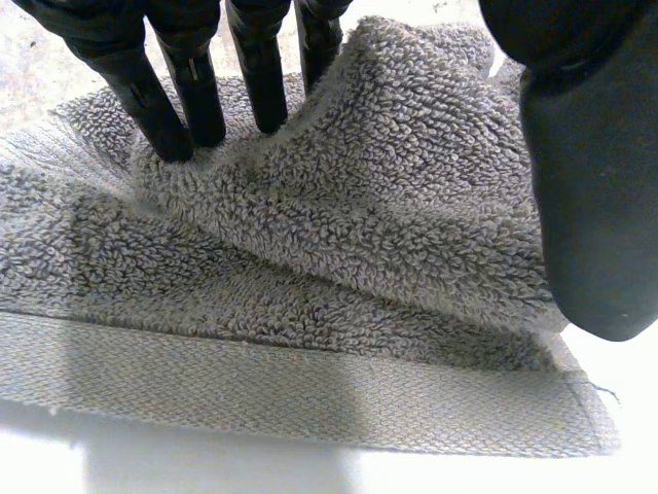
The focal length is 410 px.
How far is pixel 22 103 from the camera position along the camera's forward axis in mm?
522

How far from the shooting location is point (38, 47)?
507 mm

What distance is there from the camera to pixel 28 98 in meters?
0.522

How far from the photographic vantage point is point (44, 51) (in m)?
0.510

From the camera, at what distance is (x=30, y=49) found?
0.504 metres
